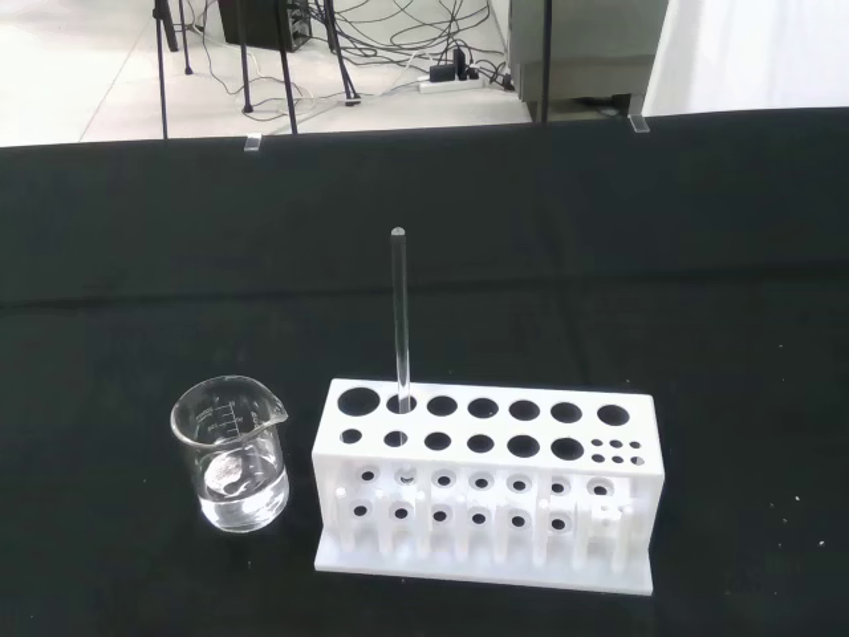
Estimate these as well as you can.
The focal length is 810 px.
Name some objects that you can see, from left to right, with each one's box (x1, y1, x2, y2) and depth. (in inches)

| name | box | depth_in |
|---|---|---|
| glass beaker | [171, 376, 289, 533] | 23.7 |
| glass stirring rod | [390, 227, 411, 414] | 17.4 |
| white power strip | [419, 77, 484, 93] | 114.2 |
| gray cabinet | [509, 0, 667, 102] | 96.5 |
| white cloth | [643, 0, 849, 117] | 63.5 |

